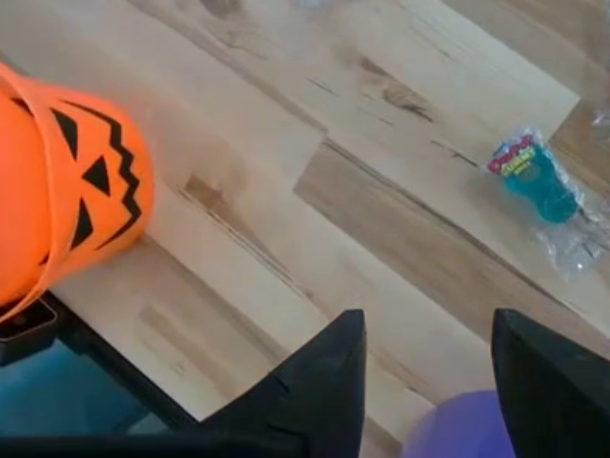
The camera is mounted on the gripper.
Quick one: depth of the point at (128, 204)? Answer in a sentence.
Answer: The camera is 13.0 inches from the point at (128, 204).
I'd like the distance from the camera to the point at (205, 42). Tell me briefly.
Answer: Close to 12.5 inches.
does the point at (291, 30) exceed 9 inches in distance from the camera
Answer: Yes.
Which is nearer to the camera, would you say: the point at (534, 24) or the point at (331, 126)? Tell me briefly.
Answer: Closer: the point at (534, 24)
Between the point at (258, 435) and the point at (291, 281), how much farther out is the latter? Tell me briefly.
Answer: Roughly 10.3 inches farther from the camera.
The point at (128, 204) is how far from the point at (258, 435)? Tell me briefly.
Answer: About 11.5 inches, straight-line.
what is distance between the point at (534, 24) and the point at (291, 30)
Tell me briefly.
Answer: Straight line: 5.2 inches.
